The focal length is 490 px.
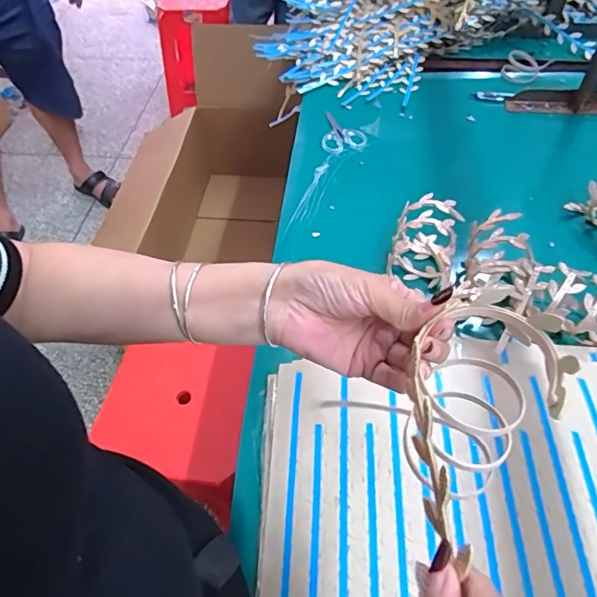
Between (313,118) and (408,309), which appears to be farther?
(313,118)

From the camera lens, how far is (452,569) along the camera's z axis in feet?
0.690

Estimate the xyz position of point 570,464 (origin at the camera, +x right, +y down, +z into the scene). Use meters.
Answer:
(0.238, 0.144, 0.431)

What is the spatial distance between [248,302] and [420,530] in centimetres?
24.3

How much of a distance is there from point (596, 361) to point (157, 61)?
2546 millimetres

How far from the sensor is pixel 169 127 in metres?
1.823

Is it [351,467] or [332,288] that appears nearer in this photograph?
[332,288]

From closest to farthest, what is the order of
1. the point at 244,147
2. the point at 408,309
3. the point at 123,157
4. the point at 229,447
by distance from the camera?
1. the point at 408,309
2. the point at 229,447
3. the point at 244,147
4. the point at 123,157

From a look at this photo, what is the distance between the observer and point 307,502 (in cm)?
43.1

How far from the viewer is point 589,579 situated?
0.383m

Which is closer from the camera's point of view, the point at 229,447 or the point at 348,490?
the point at 348,490

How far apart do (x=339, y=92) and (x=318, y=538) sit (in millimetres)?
737

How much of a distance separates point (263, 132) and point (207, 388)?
116.3cm

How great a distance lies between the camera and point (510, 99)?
2.718 feet

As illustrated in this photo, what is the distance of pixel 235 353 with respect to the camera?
87.2 centimetres

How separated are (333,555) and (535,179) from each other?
593mm

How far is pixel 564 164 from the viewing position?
74.7 cm

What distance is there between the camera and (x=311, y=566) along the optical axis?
0.400 meters

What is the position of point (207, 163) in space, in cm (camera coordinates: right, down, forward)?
(-34.3, -51.1, 184.2)

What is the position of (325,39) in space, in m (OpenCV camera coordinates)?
(0.052, -0.506, 0.940)

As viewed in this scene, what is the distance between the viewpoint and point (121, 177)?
1931mm

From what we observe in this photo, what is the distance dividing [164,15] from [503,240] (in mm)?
1879

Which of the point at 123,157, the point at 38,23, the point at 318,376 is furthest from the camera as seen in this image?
the point at 123,157
